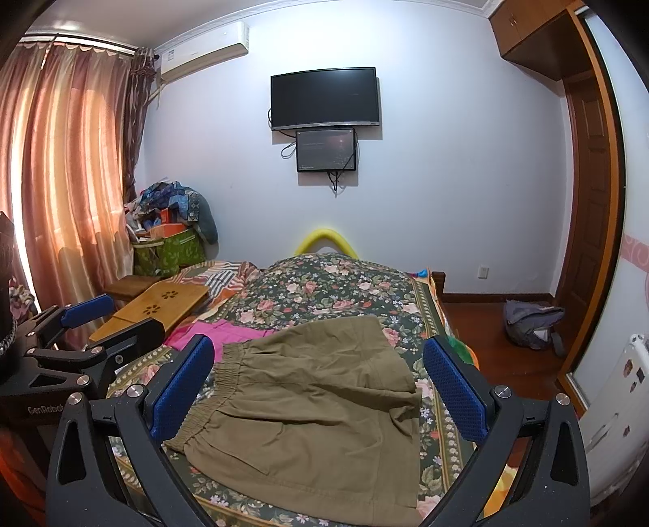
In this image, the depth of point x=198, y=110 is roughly 1.59 m.
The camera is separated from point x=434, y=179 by 1.51 m.
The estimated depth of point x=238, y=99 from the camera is 1.52 m.
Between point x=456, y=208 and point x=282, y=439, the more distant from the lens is point x=456, y=208.
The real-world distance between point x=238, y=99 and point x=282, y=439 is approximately 2.04 m.
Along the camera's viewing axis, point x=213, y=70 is 1.44 m out.
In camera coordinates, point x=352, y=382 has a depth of 0.42 m.
